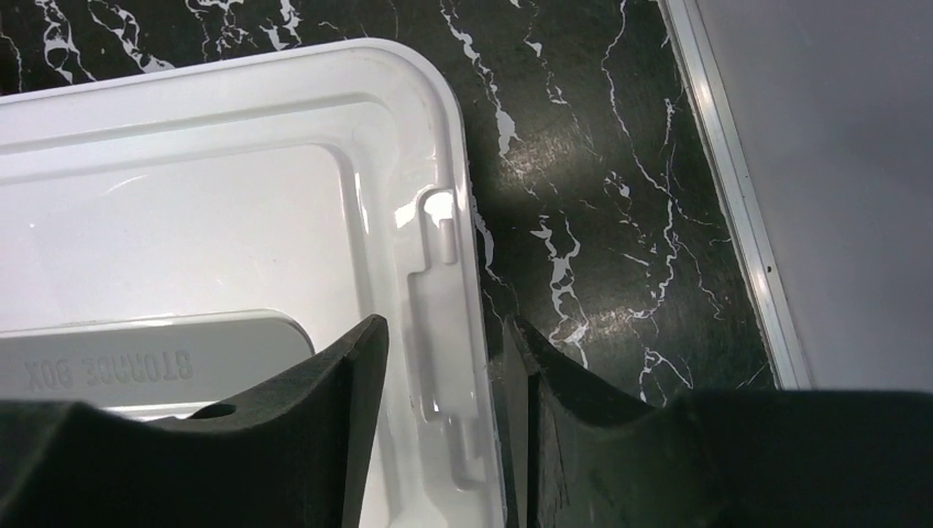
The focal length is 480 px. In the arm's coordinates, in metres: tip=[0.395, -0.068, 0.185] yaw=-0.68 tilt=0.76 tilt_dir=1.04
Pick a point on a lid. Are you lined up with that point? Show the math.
Lid: at (231, 187)
Going straight down, the gripper lands at: (450, 314)
Error right in the picture ≈ -0.077 m
Error up in the picture ≈ 0.044 m
Picture right, in the arm's axes = (cos(yaw), sin(yaw)) = (cos(-0.68), sin(-0.68)) = (0.778, -0.629)
Picture up, in the arm's axes = (-sin(yaw), cos(yaw)) = (0.629, 0.778)
Move = error right × picture right + error up × picture up = -0.077 × (0.778, -0.629) + 0.044 × (0.629, 0.778) = (-0.032, 0.083) m
New position = tip + move = (0.395, -0.068) + (-0.032, 0.083) = (0.363, 0.015) m
Length of the move = √((-0.032)² + 0.083²) = 0.089 m
Lined up (within 0.02 m)? 0.089 ≥ 0.02, so no
